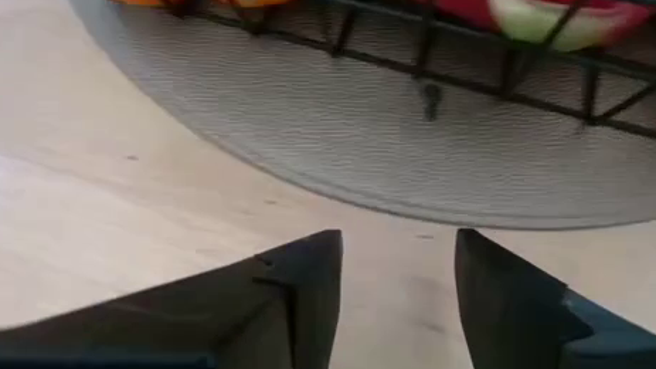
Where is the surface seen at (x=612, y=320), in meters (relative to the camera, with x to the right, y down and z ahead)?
(0.038, 0.018, 0.059)

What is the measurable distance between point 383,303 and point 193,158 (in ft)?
0.242

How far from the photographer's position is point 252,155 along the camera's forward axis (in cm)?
14.6

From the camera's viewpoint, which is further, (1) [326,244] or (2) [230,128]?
(2) [230,128]

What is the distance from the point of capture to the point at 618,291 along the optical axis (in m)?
0.126

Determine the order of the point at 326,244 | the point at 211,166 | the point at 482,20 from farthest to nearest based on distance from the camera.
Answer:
the point at 211,166, the point at 482,20, the point at 326,244

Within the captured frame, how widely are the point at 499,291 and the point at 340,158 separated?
77mm

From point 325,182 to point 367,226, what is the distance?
0.75 inches

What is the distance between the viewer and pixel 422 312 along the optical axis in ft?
0.417

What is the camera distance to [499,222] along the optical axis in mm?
134

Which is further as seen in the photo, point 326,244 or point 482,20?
point 482,20

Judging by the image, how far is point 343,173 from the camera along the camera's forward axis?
0.142 meters

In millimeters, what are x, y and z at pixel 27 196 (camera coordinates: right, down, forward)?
(-93, 4, 146)

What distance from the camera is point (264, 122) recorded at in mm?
150

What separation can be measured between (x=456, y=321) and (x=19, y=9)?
189mm

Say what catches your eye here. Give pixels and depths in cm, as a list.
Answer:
- mat (466, 169): 14.1 cm

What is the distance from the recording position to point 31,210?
14.4 cm

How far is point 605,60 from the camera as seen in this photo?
0.148 m
